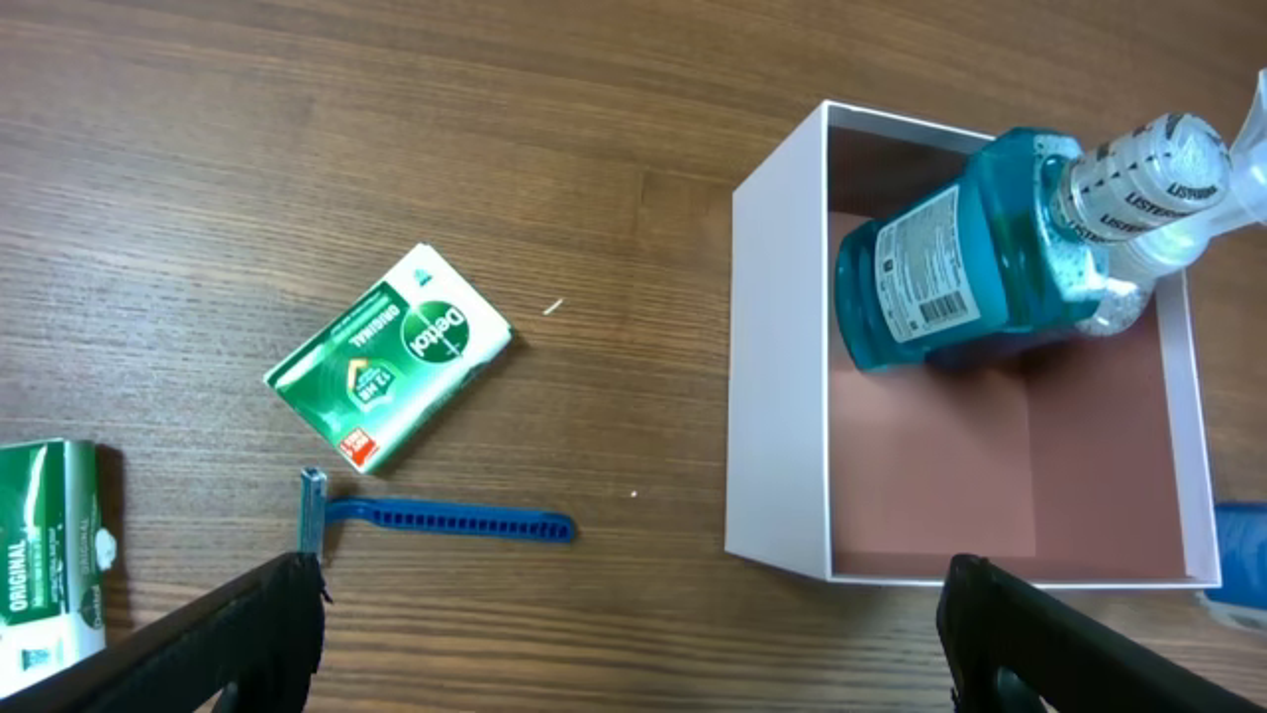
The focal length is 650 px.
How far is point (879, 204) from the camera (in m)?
0.349
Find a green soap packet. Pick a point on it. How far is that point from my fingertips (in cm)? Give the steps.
Where the fingertips would meet: pixel (627, 586), depth ≈ 9.5 cm
Green soap packet: pixel (389, 359), depth ≈ 26.4 cm
Forward = object depth − fingertip depth = 26.4 − 9.5 = 16.9 cm
Right of the fingertips ≈ -10.0 cm
Down from the fingertips ≈ -3.3 cm
Distance = √(forward² + right² + down²) = √(16.9² + (-10.0)² + (-3.3)²) = 19.9 cm
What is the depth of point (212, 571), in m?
0.258
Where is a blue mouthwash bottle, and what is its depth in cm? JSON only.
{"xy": [969, 268], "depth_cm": 25.5}
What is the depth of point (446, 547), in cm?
28.2
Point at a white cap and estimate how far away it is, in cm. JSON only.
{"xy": [1169, 171], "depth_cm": 18.5}
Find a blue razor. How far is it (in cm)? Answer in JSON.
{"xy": [438, 519], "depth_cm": 27.9}
